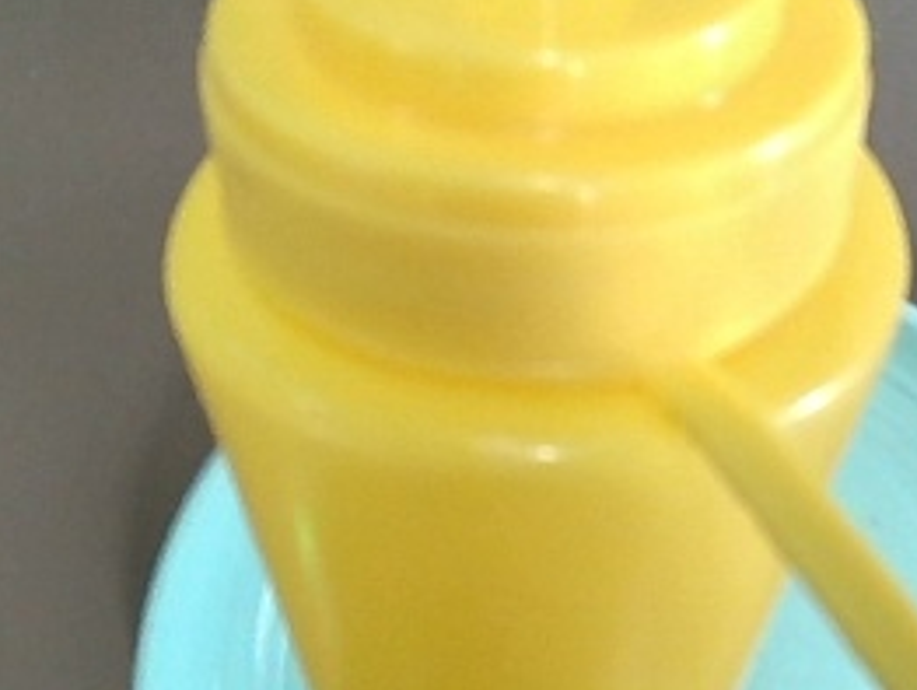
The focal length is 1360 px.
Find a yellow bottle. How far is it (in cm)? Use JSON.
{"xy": [540, 92], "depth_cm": 7.8}
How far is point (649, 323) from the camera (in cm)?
8.2
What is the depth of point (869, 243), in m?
0.092
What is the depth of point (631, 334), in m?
0.083
